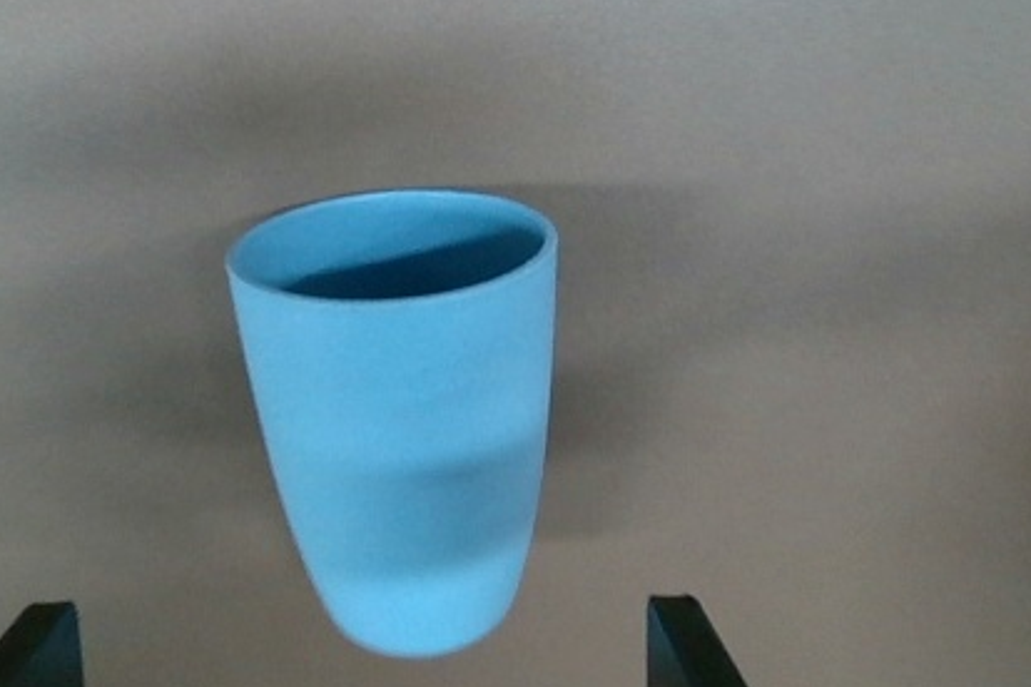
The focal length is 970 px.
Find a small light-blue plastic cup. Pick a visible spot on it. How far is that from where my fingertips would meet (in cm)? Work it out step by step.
Where the fingertips would meet: pixel (366, 618), depth ~ 16.4 cm
Small light-blue plastic cup: pixel (399, 307), depth ~ 20.3 cm
Ahead = object depth - fingertip depth = 20.3 - 16.4 = 3.9 cm
Right of the fingertips ~ 0.5 cm
Down from the fingertips ~ -5.1 cm
Total distance = sqrt(ahead**2 + right**2 + down**2) = sqrt(3.9**2 + 0.5**2 + (-5.1)**2) = 6.4 cm
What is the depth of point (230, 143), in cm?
25.5
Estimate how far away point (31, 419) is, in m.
0.283
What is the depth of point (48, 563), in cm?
29.8
